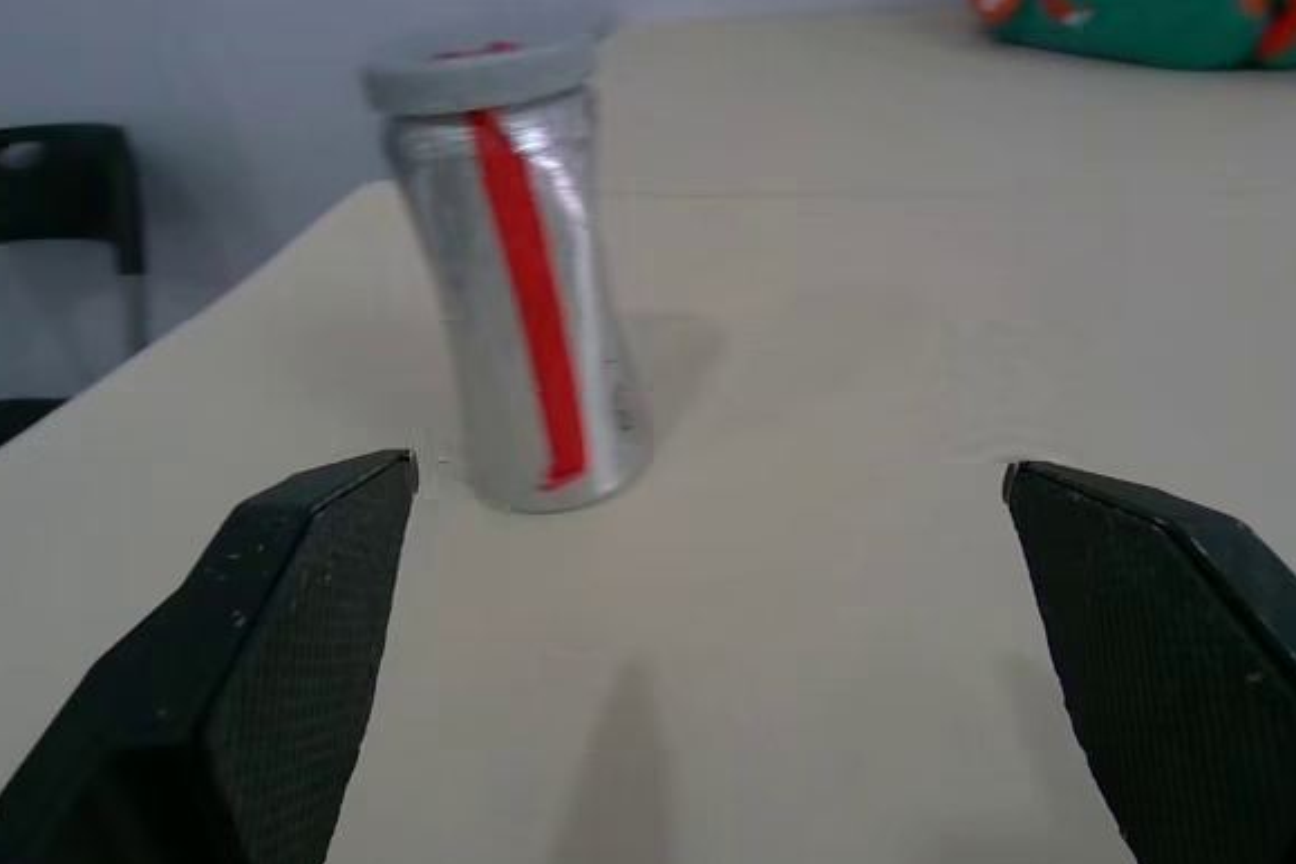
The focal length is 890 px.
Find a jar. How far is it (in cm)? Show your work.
Pixel: (515, 271)
Edges: (482, 43), (531, 511)
Apparent size = sqrt((531 - 482)^2 + (511 - 43)^2) = 471 px
Physical size ≈ 10.6 cm
Depth = focal length * physical size / apparent size = 890 * 10.6 / 471 = 20.0 cm
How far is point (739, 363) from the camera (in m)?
0.265
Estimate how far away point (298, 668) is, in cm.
6.9
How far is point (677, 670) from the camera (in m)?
0.170
